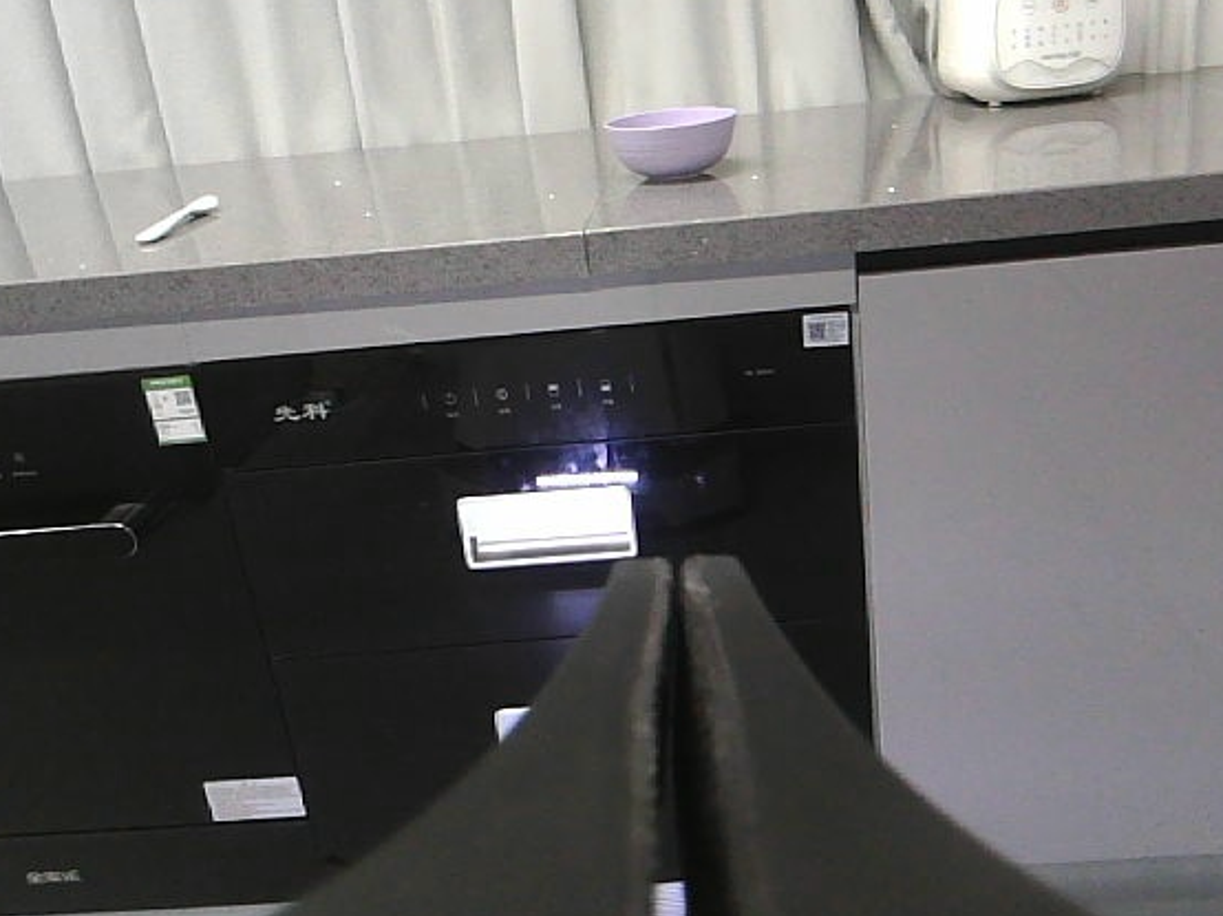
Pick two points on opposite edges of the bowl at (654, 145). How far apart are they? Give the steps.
True size ≈ 11.4 cm
Edge pixels: (612, 149), (728, 139)
Size in the image = √((728 - 612)² + (149 - 139)²) = 116 px
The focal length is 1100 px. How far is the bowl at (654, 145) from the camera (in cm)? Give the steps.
Distance from the camera = focal length × true size / size in the image = 1100 × 11.4 / 116 = 108.1 cm
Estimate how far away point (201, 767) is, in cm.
113.9
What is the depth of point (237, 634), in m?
1.080
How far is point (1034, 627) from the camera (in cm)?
104.8
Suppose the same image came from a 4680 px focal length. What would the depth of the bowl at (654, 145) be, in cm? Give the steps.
Distance from the camera = focal length × true size / size in the image = 4680 × 11.4 / 116 = 459.9 cm
